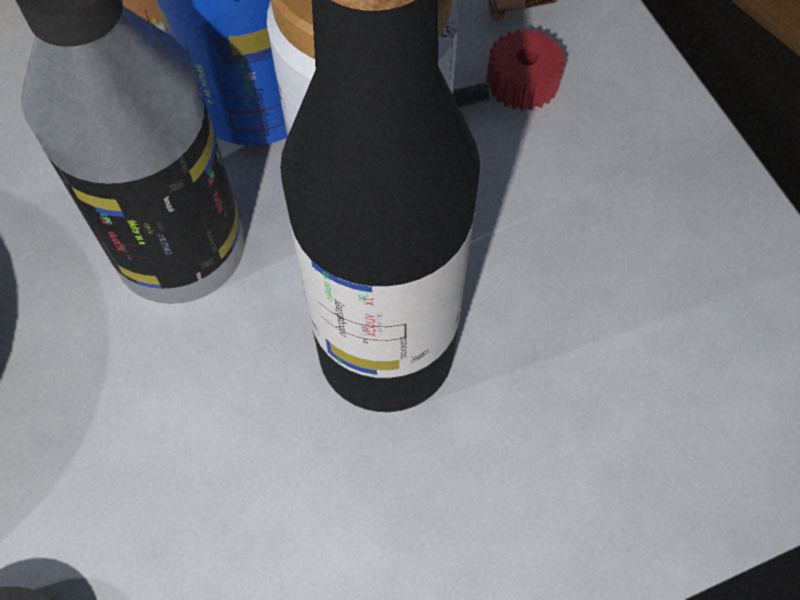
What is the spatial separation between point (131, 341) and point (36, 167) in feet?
0.364

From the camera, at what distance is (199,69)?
385mm

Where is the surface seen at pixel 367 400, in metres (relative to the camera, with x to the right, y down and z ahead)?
(-0.013, 0.042, 0.362)

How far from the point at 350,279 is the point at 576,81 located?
9.42 inches

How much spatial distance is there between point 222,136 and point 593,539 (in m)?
0.252

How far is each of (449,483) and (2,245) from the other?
235mm

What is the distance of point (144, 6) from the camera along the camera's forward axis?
45.2cm

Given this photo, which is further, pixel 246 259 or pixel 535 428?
pixel 246 259

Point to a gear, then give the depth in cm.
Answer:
(525, 69), 43.3 cm

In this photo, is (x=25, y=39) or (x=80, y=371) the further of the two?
(x=25, y=39)

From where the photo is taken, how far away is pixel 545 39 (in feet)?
1.450

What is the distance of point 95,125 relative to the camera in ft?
0.951

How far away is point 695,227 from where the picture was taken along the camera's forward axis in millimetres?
414

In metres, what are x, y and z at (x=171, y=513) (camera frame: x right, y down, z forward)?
(-0.092, 0.086, 0.353)

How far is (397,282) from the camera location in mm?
268

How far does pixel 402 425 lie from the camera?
37.0cm

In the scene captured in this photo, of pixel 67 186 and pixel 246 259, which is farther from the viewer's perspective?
pixel 246 259

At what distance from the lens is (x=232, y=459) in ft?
1.190
